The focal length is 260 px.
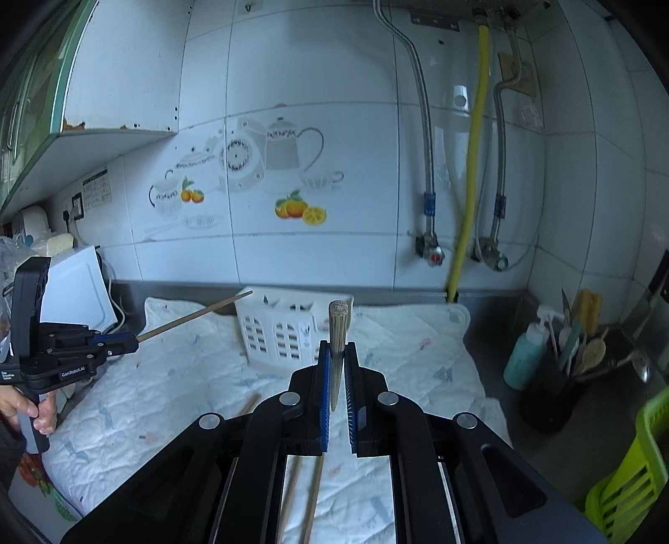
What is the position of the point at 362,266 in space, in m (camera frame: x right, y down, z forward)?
(0.057, -0.035, 0.506)

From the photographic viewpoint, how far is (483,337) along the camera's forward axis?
20.01 inches

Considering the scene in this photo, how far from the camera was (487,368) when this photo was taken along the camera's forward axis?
17.06 inches

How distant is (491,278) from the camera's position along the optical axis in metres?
0.479

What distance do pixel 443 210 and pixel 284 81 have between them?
39.1 cm

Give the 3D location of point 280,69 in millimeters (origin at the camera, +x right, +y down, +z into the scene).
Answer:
(-101, -410, 355)

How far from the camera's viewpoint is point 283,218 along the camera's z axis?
0.481 meters

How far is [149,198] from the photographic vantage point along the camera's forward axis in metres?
0.482

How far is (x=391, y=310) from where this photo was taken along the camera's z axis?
0.492 m

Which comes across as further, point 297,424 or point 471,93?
point 471,93

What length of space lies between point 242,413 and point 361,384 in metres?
0.354

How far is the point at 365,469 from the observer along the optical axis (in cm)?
27.0

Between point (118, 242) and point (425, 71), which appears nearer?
point (425, 71)

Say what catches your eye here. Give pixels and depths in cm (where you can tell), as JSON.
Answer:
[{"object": "white appliance", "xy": [80, 289]}, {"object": "lime green rack", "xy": [627, 473]}, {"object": "holder", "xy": [284, 331], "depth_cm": 39.5}, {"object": "teal pump bottle", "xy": [525, 352], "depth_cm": 35.1}]

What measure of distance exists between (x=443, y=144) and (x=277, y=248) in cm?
38.1

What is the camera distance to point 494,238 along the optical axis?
0.407 m

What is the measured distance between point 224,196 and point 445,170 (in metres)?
0.434
